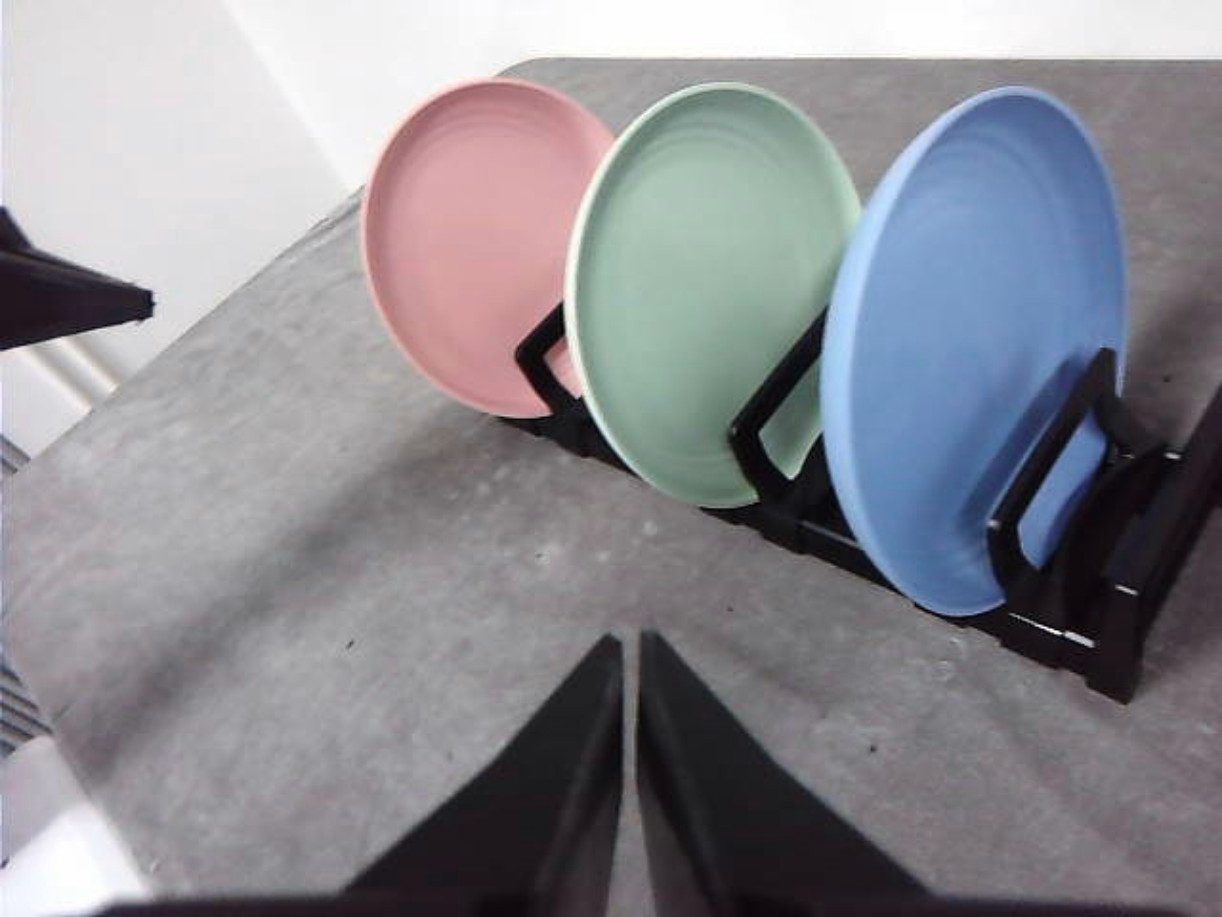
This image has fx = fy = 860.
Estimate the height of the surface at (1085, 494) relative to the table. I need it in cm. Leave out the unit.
2.2
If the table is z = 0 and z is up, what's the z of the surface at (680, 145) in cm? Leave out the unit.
17.2
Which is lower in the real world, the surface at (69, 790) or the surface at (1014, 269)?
surface at (69, 790)
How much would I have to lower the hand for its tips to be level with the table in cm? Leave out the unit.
25.8
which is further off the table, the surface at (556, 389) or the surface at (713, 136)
surface at (713, 136)
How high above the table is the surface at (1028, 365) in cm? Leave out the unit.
6.5
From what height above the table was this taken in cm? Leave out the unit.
36.2
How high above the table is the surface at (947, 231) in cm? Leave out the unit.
14.9
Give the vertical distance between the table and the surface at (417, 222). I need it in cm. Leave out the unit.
14.2
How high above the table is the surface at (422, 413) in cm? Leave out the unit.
0.0
